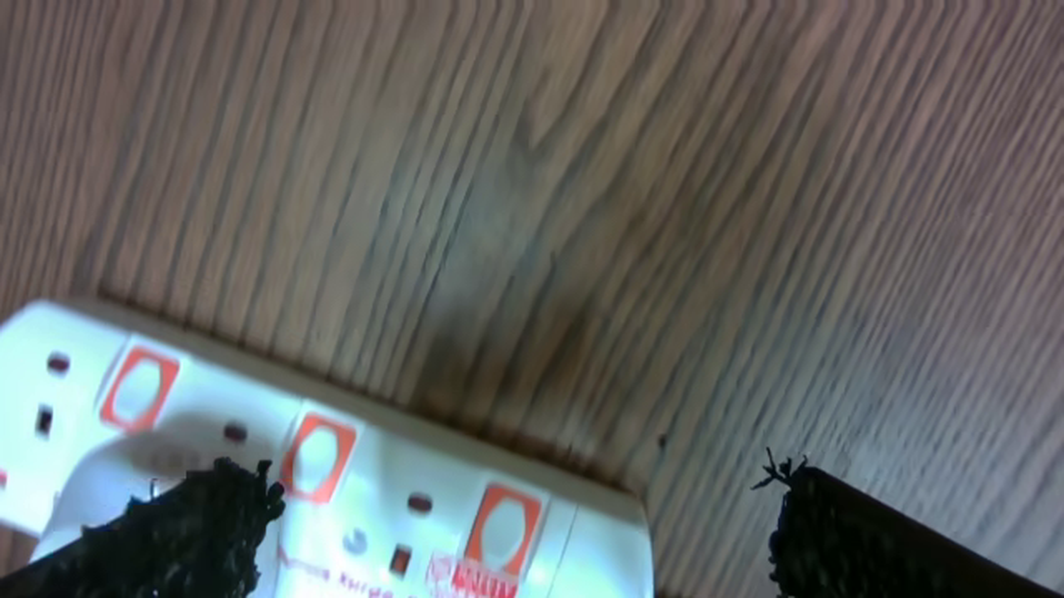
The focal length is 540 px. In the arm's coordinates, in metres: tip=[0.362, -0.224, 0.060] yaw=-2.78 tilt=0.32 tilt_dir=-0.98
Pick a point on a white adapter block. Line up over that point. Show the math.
White adapter block: at (429, 515)
Going straight down, the gripper lands at: (544, 386)
Offset right in the image ≈ -0.029 m
Offset up in the image ≈ -0.030 m
Image right, in the arm's axes = (cos(yaw), sin(yaw)) = (cos(-2.78), sin(-2.78)) = (-0.935, -0.354)
Image up, in the arm's axes = (-sin(yaw), cos(yaw)) = (0.354, -0.935)
Move = offset right × image right + offset up × image up = -0.029 × (-0.935, -0.354) + (-0.030) × (0.354, -0.935) = (0.016, 0.038) m
Target = tip + move = (0.362, -0.224) + (0.016, 0.038) = (0.378, -0.186) m
Length of the move = √(0.016² + 0.038²) = 0.041 m
Lined up before moving (within 0.02 m)? 0.041 ≥ 0.02, so no
